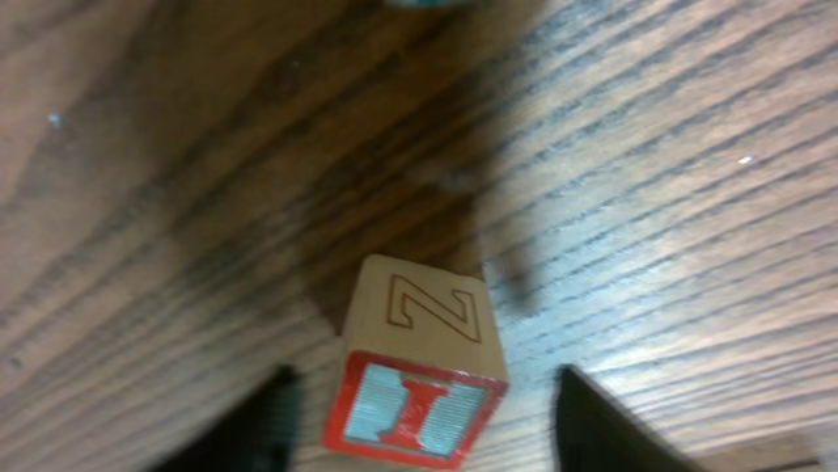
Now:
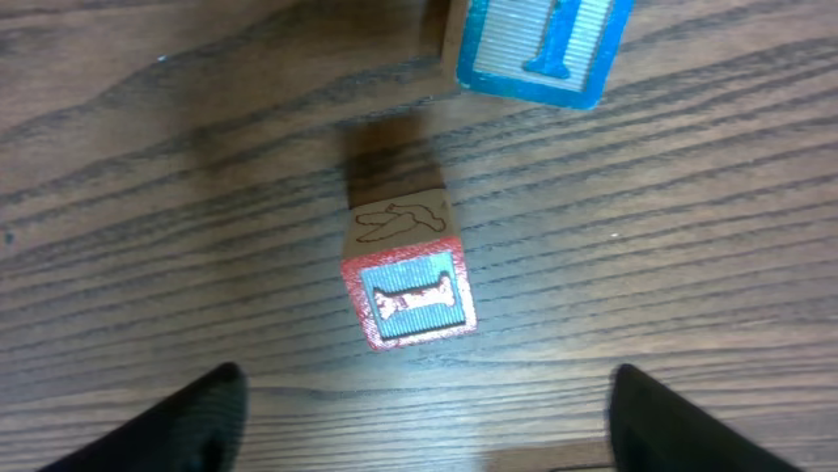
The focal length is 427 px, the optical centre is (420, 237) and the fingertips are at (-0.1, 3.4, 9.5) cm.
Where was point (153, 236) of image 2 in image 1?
[148, 324]
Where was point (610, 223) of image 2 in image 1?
[734, 145]
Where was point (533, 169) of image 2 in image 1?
[588, 102]
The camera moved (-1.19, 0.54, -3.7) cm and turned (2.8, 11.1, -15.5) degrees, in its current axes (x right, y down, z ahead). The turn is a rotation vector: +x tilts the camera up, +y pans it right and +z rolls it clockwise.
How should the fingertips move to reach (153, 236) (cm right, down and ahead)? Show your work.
In image 1: (148, 324)
Lens distortion: small
Corrected for the turn = (148, 324) rotated by (-2.8, -11.1, 15.5) degrees = (-9, 260)
Shift in x = -9 - 153 = -162 px
Pixels from centre = -9 - 420 = -429 px
Depth = (focal length × move right - pixels from centre × move ahead) / shift = (427 × (-1.19) - (-429) × (-3.7)) / (-162) = (-508.13 - 1587.3) / (-162) = -2095.43 / (-162) = 12.9 cm
Right of the camera = (x - centre x) × depth / focal length = (153 - 420) × 12.9 / 427 = -8.1 cm
Down from the camera = (y - centre y) × depth / focal length = (236 - 237) × 12.9 / 427 = 0.0 cm
Offset = (right, down, depth) - fingertips = (-8.1, 0.0, 12.9) - (-0.1, 3.4, 9.5) = (-8.0, -3.4, 3.4) cm
Would closing now pinch that exact spot? no
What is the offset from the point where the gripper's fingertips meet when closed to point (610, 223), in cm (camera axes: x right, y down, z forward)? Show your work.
In image 1: (734, 145)
Lens distortion: small
Corrected for the turn = (734, 145) rotated by (-2.8, -11.1, 15.5) degrees = (629, 242)
Shift in x = 629 - 610 = 19 px
Pixels from centre = 629 - 420 = 209 px
Depth = (focal length × move right - pixels from centre × move ahead) / shift = (427 × (-1.19) - 209 × (-3.7)) / 19 = (-508.13 - (-773.3)) / 19 = 265.17 / 19 = 14.0 cm
Right of the camera = (x - centre x) × depth / focal length = (610 - 420) × 14.0 / 427 = 6.2 cm
Down from the camera = (y - centre y) × depth / focal length = (223 - 237) × 14.0 / 427 = -0.5 cm
Offset = (right, down, depth) - fingertips = (6.2, -0.5, 14.0) - (-0.1, 3.4, 9.5) = (6.3, -3.9, 4.5) cm
Would closing now pinch that exact spot? no
